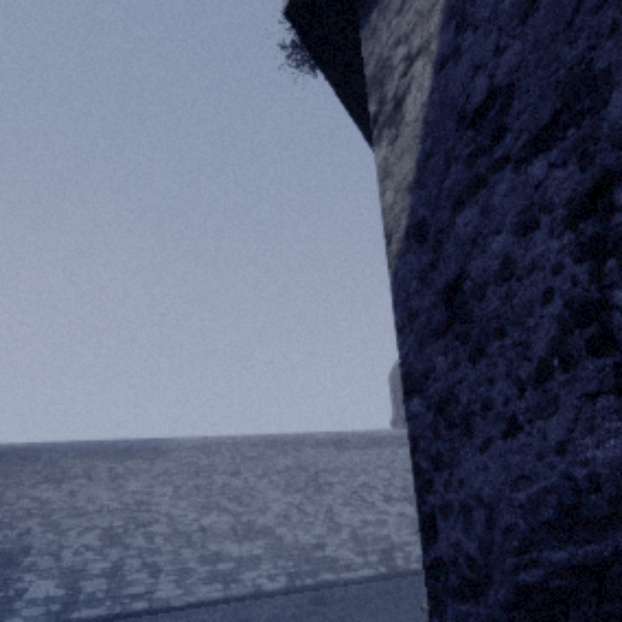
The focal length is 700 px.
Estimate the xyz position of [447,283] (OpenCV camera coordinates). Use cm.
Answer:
(85, -17, 413)

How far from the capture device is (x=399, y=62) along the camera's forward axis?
4.98m

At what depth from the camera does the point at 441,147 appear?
14.1ft

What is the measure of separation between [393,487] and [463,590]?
25.2 metres

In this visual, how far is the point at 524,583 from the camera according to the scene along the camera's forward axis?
3.26 metres

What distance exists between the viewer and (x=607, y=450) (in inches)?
107

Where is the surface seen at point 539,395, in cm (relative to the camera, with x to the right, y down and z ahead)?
(110, 40, 320)

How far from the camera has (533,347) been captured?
3261 mm

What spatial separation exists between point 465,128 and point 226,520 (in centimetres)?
2299

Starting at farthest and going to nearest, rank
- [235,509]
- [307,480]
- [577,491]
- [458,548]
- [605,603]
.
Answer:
1. [307,480]
2. [235,509]
3. [458,548]
4. [577,491]
5. [605,603]

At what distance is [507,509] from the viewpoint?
3.43m

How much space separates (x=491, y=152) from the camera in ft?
12.2

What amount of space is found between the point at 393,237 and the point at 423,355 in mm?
986

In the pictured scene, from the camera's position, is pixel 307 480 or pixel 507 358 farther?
pixel 307 480

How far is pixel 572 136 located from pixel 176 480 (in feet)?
84.4

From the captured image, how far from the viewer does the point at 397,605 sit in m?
23.2

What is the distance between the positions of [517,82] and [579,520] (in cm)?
219

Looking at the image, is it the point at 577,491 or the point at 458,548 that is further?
the point at 458,548

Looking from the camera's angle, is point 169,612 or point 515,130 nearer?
point 515,130

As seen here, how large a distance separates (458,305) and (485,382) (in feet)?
1.73

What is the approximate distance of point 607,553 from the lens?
8.89 feet

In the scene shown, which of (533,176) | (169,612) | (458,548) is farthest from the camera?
(169,612)

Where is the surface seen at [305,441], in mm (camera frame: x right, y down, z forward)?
(75, 5546, 30989)
